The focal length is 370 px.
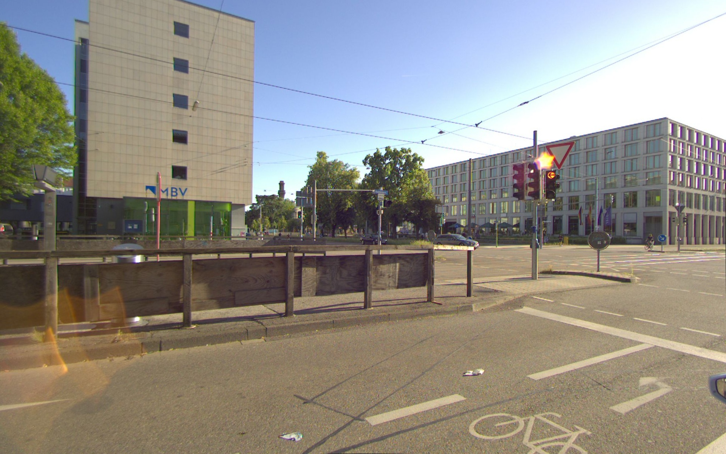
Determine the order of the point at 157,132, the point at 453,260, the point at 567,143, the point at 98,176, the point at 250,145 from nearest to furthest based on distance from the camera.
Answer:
1. the point at 567,143
2. the point at 453,260
3. the point at 98,176
4. the point at 157,132
5. the point at 250,145

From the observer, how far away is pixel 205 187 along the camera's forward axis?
121 feet

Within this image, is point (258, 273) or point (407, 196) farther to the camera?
point (407, 196)

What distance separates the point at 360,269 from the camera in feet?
21.2

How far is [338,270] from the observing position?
20.3 feet

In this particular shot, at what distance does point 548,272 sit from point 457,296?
618cm

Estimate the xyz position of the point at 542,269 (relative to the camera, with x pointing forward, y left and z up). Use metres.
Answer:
(13.85, -6.56, -1.42)

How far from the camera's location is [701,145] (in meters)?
78.7

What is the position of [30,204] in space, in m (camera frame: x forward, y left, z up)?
(55.33, 49.81, 3.67)

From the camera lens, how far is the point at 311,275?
235 inches

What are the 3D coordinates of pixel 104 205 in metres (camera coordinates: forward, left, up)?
(33.10, 23.19, 2.10)

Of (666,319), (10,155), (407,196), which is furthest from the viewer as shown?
(407,196)

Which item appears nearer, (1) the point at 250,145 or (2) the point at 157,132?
(2) the point at 157,132

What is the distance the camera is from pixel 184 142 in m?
36.0

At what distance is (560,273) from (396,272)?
7.79 meters

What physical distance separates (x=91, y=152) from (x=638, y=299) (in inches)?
1540

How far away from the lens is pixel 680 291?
9.32 meters

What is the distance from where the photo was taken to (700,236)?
7948 cm

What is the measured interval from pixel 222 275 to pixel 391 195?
5935cm

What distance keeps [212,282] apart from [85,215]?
48.8m

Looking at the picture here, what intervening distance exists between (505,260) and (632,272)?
554 centimetres

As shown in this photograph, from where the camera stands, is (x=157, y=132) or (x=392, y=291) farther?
(x=157, y=132)

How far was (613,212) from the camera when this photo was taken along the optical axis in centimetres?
7696
